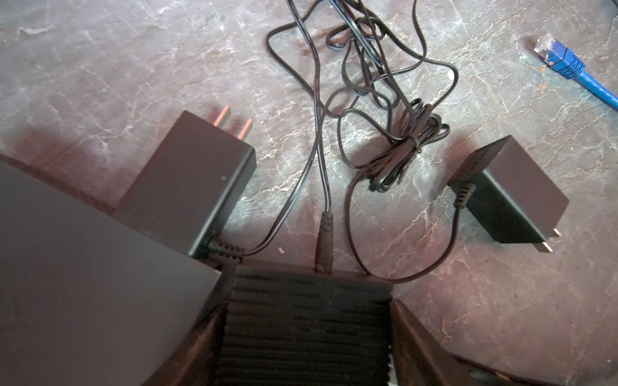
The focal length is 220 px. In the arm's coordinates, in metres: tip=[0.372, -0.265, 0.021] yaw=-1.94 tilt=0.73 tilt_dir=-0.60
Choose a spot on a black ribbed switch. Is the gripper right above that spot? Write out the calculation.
Black ribbed switch: at (308, 338)
Spot straight below the gripper: (304, 317)
Offset right in the picture ≈ -0.002 m
Offset up in the picture ≈ -0.002 m
Picture right, in the arm's axes = (cos(yaw), sin(yaw)) = (cos(-1.94), sin(-1.94)) = (-0.361, -0.933)
Picture up, in the arm's axes = (-sin(yaw), cos(yaw)) = (0.933, -0.361)
Move = offset right × picture right + offset up × picture up = -0.002 × (-0.361, -0.933) + (-0.002) × (0.933, -0.361) = (-0.001, 0.003) m
New position = tip + move = (0.372, -0.265) + (-0.001, 0.003) = (0.371, -0.262) m
Length of the move = √((-0.001)² + 0.003²) = 0.003 m
Lined up (within 0.02 m)? 0.003 < 0.02, so yes
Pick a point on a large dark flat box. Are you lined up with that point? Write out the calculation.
Large dark flat box: at (83, 267)
Spot straight below the gripper: (304, 317)
Offset right in the picture ≈ -0.080 m
Offset up in the picture ≈ 0.022 m
Picture right, in the arm's axes = (cos(yaw), sin(yaw)) = (cos(-1.94), sin(-1.94)) = (-0.361, -0.933)
Picture up, in the arm's axes = (-sin(yaw), cos(yaw)) = (0.933, -0.361)
Move = offset right × picture right + offset up × picture up = -0.080 × (-0.361, -0.933) + 0.022 × (0.933, -0.361) = (0.049, 0.067) m
New position = tip + move = (0.372, -0.265) + (0.049, 0.067) = (0.421, -0.198) m
Length of the move = √(0.049² + 0.067²) = 0.083 m
Lined up (within 0.02 m)? 0.083 ≥ 0.02, so no
